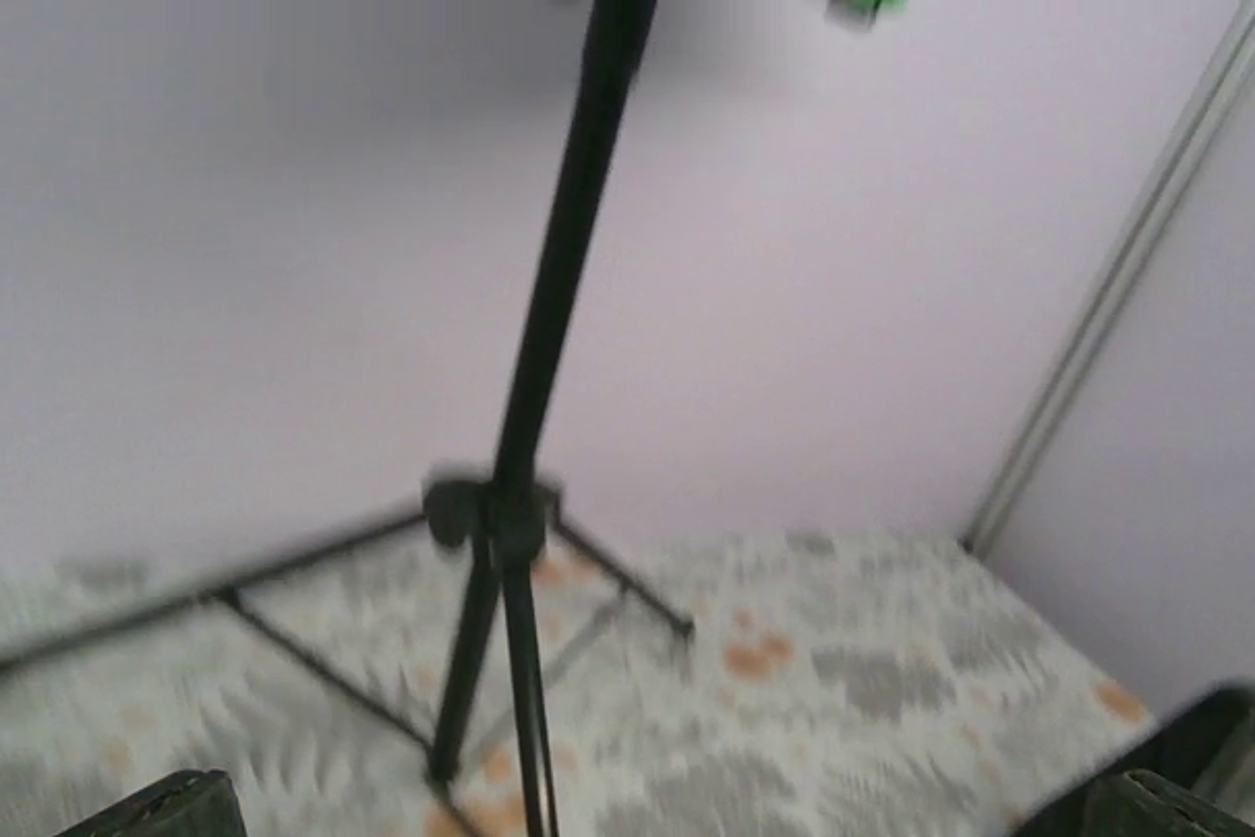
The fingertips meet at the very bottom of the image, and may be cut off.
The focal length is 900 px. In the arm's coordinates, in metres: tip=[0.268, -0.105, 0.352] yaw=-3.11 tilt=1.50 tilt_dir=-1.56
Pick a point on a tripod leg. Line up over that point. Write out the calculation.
Tripod leg: pixel (518, 585)
Where the gripper would land: below the image
Error right in the image ≈ -0.020 m
Error up in the image ≈ 0.260 m
Image right, in the arm's axes = (cos(yaw), sin(yaw)) = (cos(-3.11), sin(-3.11)) = (-1.000, -0.032)
Image up, in the arm's axes = (-sin(yaw), cos(yaw)) = (0.032, -1.000)
Move = error right · image right + error up · image up = -0.020 · (-1.000, -0.032) + 0.260 · (0.032, -1.000) = (0.028, -0.259) m
Target = tip + move = (0.268, -0.105) + (0.028, -0.259) = (0.296, -0.364) m
Distance to move = √(0.028² + (-0.259)²) = 0.261 m
Lined up before the move (within 0.02 m)? 0.261 ≥ 0.02, so no
